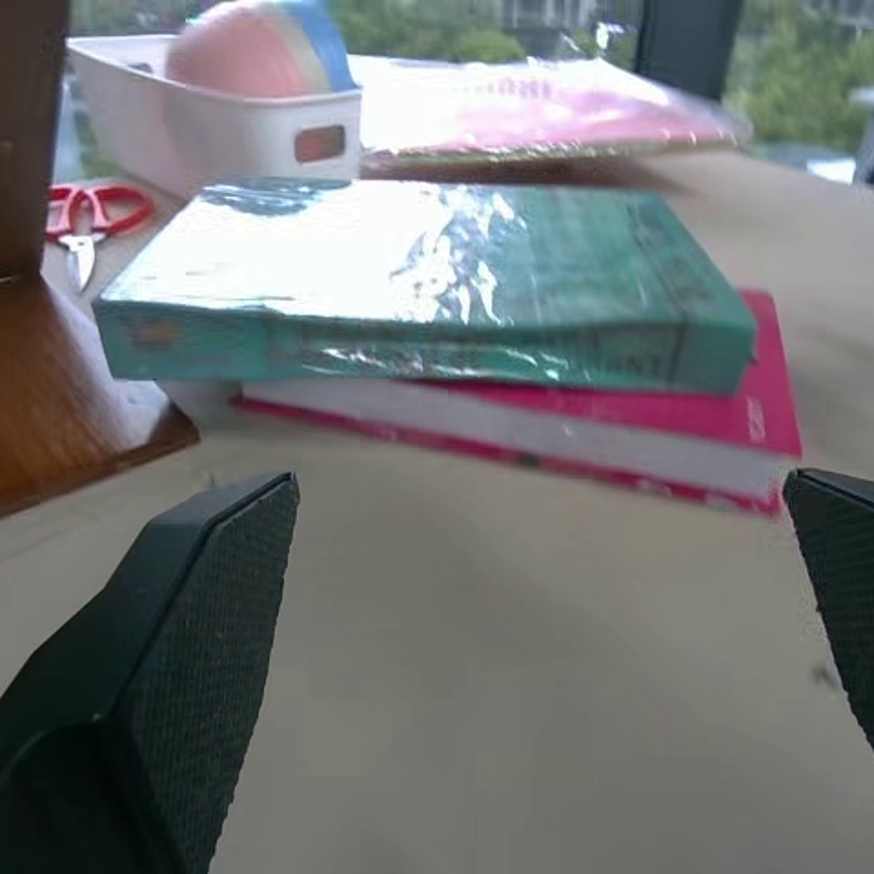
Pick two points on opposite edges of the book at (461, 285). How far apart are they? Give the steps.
Actual size ≈ 23.1 cm
Edge pixels: (116, 277), (735, 293)
Apparent size = √((735 - 116)² + (293 - 277)²) = 619 px
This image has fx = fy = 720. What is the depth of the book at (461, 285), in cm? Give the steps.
Distance from the camera = focal length · actual size / apparent size = 720 · 23.1 / 619 = 26.9 cm
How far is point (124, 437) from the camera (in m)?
0.258
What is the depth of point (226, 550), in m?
0.076
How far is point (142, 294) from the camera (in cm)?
24.9
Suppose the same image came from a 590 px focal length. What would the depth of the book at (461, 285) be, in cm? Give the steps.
Distance from the camera = focal length · actual size / apparent size = 590 · 23.1 / 619 = 22.0 cm
